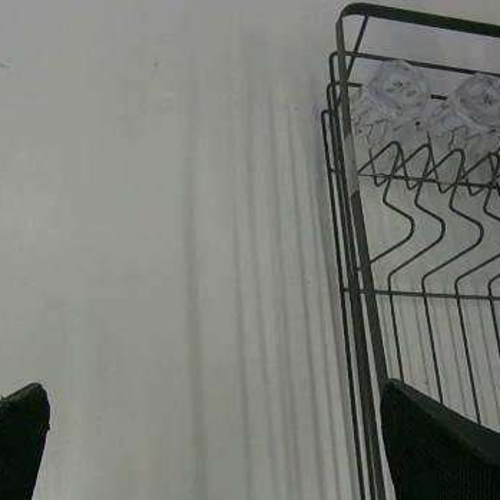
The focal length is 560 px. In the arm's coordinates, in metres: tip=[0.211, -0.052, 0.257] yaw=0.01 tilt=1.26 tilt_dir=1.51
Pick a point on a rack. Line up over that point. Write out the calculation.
Rack: at (483, 267)
Spot straight below the gripper: (140, 482)
Gap right in the image ≈ 0.292 m
Gap up in the image ≈ 0.185 m
Image right, in the arm's axes = (cos(yaw), sin(yaw)) = (cos(0.01), sin(0.01)) = (1.000, 0.010)
Image up, in the arm's axes = (-sin(yaw), cos(yaw)) = (-0.010, 1.000)
Move = gap right * image right + gap up * image up = 0.292 * (1.000, 0.010) + 0.185 * (-0.010, 1.000) = (0.290, 0.188) m
New position = tip + move = (0.211, -0.052) + (0.290, 0.188) = (0.501, 0.136) m
Length of the move = sqrt(0.290^2 + 0.188^2) = 0.346 m
Already lined up (within 0.02 m)? 0.346 >= 0.02, so no
